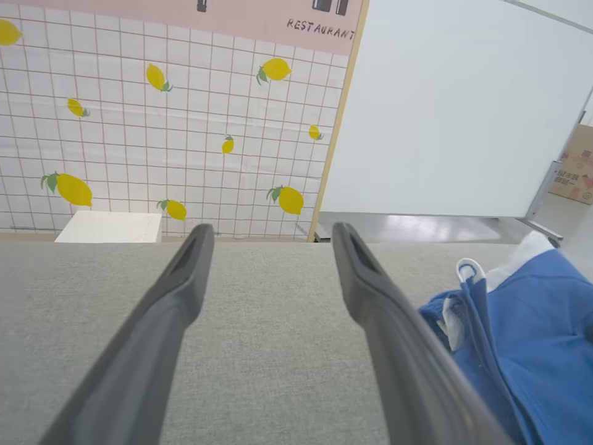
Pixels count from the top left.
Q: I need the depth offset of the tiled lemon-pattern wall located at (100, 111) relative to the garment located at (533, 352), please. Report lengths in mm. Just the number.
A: 402
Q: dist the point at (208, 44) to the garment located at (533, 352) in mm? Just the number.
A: 749
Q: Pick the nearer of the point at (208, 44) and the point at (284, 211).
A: point at (208, 44)
